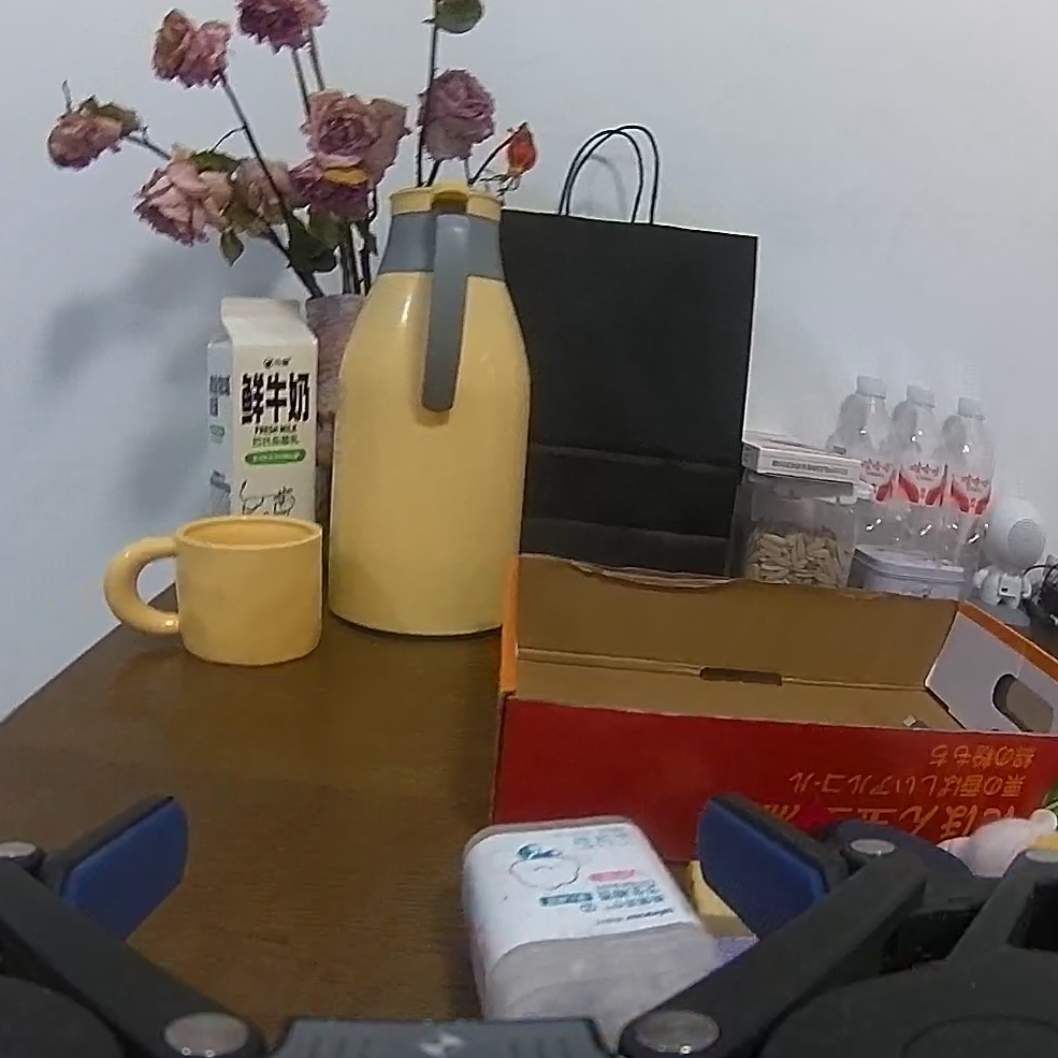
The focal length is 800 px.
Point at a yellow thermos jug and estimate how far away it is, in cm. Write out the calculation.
Pixel: (428, 474)
Opposite edges: (340, 402), (528, 417)
Span in pixels = √((528 - 340)² + (417 - 402)²) = 189 px
Physical span ≈ 12.9 cm
Depth = focal length × physical span / span in pixels = 800 × 12.9 / 189 = 54.6 cm
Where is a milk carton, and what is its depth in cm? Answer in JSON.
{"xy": [266, 352], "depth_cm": 59.1}
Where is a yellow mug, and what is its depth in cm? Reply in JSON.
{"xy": [248, 576], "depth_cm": 47.1}
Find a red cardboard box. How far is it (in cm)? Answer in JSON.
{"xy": [672, 721], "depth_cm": 28.6}
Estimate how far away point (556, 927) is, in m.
0.20
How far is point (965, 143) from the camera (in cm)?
62.7
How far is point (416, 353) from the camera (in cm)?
49.9
